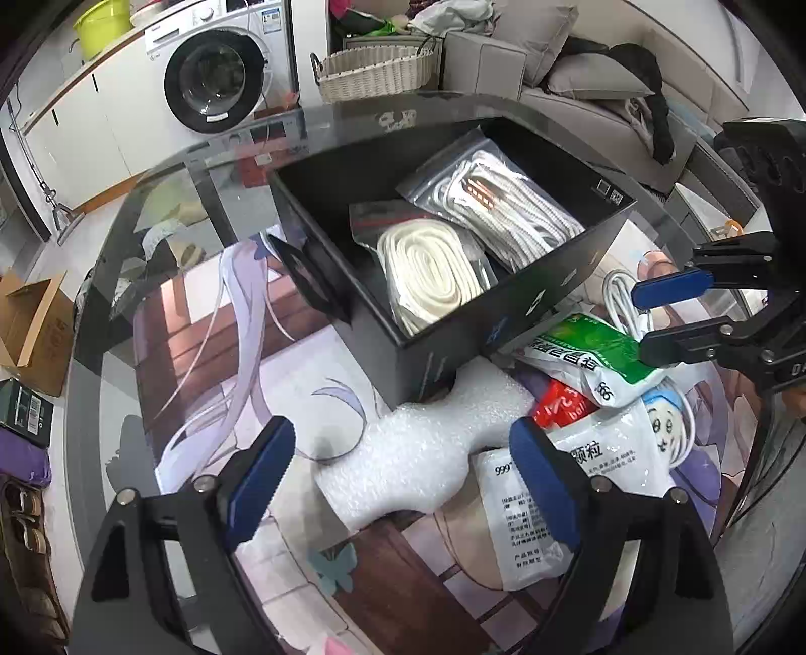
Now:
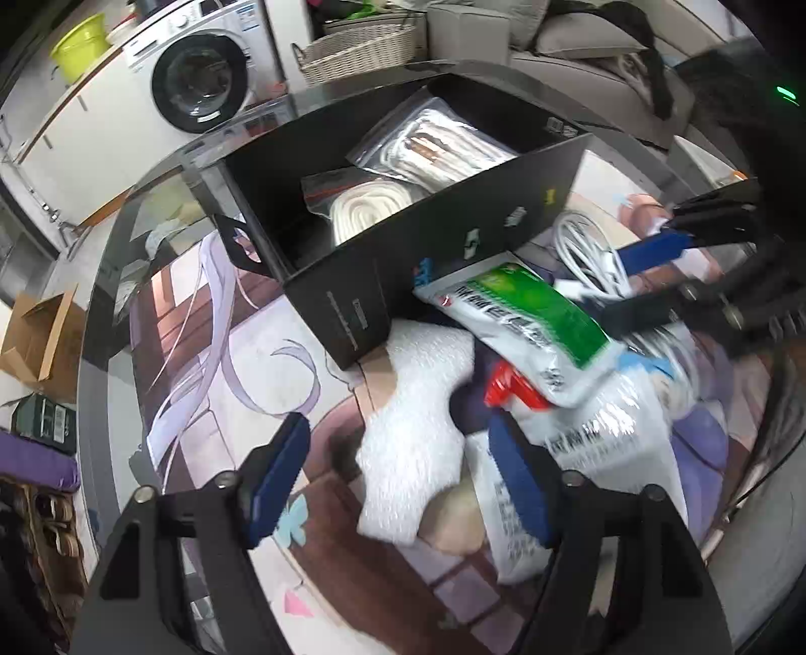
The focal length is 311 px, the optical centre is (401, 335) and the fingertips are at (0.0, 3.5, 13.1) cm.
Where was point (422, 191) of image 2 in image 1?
[475, 238]
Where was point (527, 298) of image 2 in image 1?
[586, 339]
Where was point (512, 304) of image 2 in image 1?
[573, 345]
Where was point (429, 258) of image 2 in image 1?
[506, 318]
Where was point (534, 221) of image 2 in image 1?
[574, 279]
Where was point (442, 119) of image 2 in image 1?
[497, 165]
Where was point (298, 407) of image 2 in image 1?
[345, 452]
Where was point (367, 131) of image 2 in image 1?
[419, 165]
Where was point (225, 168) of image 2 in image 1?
[283, 182]
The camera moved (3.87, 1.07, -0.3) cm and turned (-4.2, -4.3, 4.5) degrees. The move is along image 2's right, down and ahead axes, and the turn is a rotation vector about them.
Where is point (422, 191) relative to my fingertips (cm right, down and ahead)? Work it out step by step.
In image 1: (475, 238)
Lens distortion: small
Corrected for the turn = (475, 238) rotated by (4.2, 4.3, -4.5) degrees = (493, 203)
Parallax in x = 493 − 422 = 71 px
Pixels from centre = 493 − 401 = 92 px
Depth = (focal length × move right − pixels from centre × move ahead) ÷ parallax = (311 × 3.87 − 92 × (-0.3)) ÷ 71 = (1203.57 − (-27.6)) ÷ 71 = 1231.17 ÷ 71 = 17.3 cm
Right of the camera ≈ 1.3 cm
Down from the camera ≈ -8.7 cm
From the fingertips = (right, down, depth) − fingertips = (1.3, -8.7, 17.3) − (0.0, 3.5, 13.1) = (1.3, -12.2, 4.2) cm
Would closing now pinch that exact spot? no
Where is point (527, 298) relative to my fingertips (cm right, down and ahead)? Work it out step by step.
In image 1: (586, 339)
Lens distortion: too large to triangulate
Depth ≈ 13.0 cm
Right of the camera ≈ 5.6 cm
Down from the camera ≈ -1.7 cm
From the fingertips = (right, down, depth) − fingertips = (5.6, -1.7, 13.0) − (0.0, 3.5, 13.1) = (5.6, -5.2, -0.1) cm
Would closing now pinch that exact spot? no
